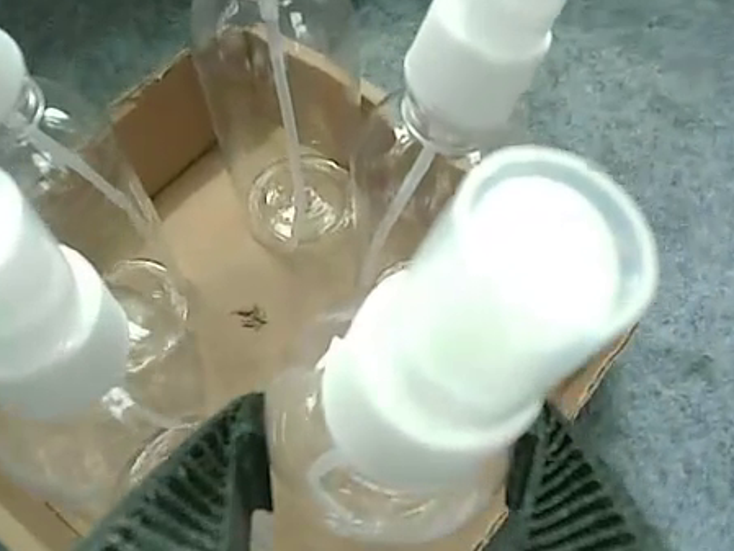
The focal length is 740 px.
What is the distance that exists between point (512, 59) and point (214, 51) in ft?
0.27

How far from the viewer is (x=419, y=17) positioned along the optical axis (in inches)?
12.01

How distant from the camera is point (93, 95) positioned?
0.28 m

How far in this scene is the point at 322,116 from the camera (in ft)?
0.65

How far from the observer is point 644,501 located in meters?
0.22

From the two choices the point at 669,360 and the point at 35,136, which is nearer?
the point at 35,136

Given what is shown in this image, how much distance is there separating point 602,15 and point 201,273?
0.647 ft

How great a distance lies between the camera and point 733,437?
0.23 m

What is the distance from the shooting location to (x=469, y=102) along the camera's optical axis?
14.1 centimetres

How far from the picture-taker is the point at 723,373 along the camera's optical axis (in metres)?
0.23

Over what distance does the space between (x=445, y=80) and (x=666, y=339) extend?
14.2cm

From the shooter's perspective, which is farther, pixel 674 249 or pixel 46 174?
pixel 674 249

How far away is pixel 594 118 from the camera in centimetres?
28.2

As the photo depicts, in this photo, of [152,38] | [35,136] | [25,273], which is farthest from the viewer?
[152,38]

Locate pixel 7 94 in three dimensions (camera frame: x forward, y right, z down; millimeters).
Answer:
(135, -64, -32)

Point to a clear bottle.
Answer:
(394, 524)

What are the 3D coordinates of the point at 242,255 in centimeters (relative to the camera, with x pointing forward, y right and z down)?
(25.0, -4.2, -0.7)
